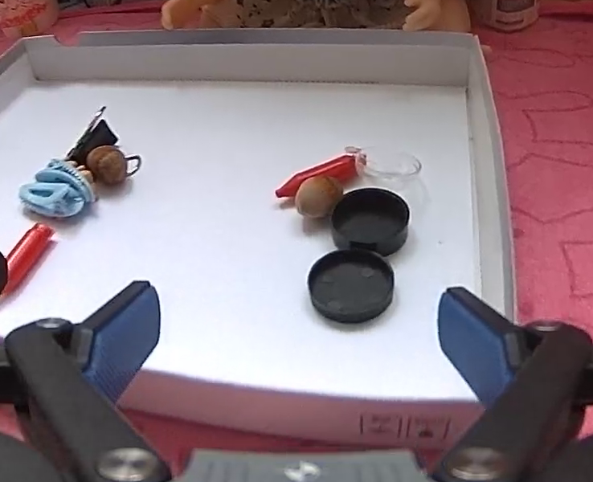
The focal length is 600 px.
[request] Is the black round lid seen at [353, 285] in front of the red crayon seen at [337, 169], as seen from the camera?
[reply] Yep.
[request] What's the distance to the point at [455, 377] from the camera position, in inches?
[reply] 8.1 inches.
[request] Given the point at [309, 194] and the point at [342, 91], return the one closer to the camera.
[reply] The point at [309, 194].
